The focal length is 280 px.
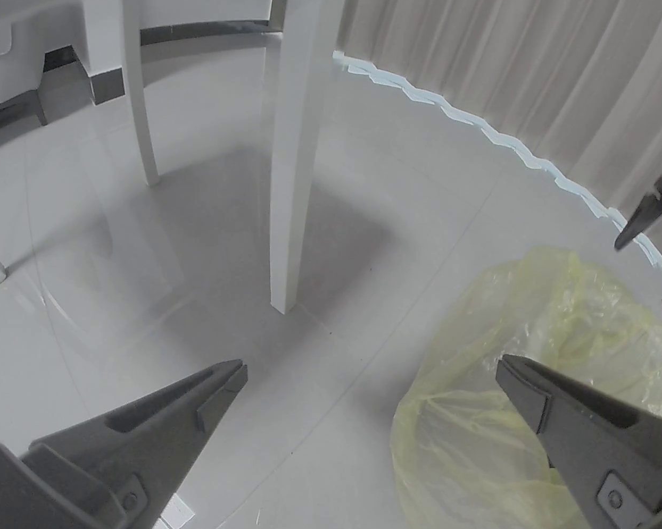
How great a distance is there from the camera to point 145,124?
39.3 cm

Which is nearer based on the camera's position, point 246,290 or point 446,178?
point 246,290

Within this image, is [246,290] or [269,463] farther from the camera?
[246,290]

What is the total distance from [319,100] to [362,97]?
98.4 centimetres

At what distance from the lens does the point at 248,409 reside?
308 millimetres

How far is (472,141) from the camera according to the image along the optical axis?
920 mm

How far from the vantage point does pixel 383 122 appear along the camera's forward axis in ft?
2.796

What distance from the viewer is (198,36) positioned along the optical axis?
48.24 inches

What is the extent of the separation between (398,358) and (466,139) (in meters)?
0.931

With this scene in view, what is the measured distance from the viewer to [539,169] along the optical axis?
92.6cm

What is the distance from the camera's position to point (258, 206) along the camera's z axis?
0.504 meters

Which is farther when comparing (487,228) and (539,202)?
(539,202)

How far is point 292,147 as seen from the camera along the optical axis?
7.51 inches

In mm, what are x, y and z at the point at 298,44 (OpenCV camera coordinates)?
(-23, -130, 134)

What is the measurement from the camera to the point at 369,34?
3.692ft

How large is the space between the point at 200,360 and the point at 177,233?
0.719 ft

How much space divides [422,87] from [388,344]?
1261mm

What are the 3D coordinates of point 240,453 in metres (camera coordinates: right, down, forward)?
(-0.104, 0.213, 0.277)

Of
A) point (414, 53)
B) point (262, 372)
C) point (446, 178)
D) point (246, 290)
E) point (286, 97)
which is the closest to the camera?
point (286, 97)

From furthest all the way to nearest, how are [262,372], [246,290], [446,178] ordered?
1. [446,178]
2. [246,290]
3. [262,372]

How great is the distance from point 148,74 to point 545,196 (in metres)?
1.566

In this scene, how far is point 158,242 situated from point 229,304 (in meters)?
0.168

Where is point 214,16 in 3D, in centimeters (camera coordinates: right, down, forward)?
(-74.8, -142.6, 118.3)
